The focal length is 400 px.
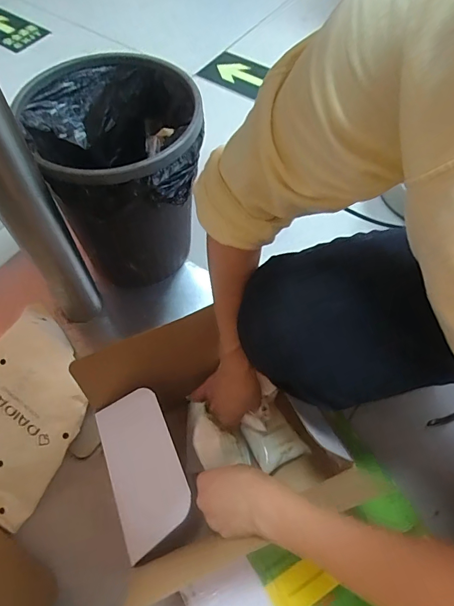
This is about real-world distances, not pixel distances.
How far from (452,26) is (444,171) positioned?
71 millimetres

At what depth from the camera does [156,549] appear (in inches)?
17.68

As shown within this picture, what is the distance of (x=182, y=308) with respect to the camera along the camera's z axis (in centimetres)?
77.3

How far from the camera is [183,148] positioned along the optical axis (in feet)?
1.772

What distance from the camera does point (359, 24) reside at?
21.6cm

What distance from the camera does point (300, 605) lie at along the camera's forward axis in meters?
0.512

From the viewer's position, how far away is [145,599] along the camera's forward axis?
1.199ft

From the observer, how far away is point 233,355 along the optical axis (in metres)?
0.482

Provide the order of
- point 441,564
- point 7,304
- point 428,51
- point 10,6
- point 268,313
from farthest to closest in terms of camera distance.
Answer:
1. point 10,6
2. point 7,304
3. point 268,313
4. point 441,564
5. point 428,51

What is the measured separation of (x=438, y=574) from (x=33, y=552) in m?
0.548

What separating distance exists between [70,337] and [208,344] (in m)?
0.307

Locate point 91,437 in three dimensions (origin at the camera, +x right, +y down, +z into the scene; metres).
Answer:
(-0.222, 0.219, 0.635)

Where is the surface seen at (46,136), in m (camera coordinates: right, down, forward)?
(-0.282, -0.258, 0.606)

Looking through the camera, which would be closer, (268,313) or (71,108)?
(268,313)

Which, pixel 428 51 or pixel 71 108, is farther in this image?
pixel 71 108

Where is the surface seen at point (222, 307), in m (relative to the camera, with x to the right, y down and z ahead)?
(-0.007, 0.006, 0.478)

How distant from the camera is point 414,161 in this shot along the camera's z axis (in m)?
0.237

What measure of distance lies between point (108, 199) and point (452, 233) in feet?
1.367

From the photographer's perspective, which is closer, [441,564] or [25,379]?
[441,564]

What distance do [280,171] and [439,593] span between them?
295mm

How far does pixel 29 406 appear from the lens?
2.003ft

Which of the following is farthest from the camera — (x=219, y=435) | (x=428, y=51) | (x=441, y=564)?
(x=219, y=435)

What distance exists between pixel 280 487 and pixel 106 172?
0.414 m
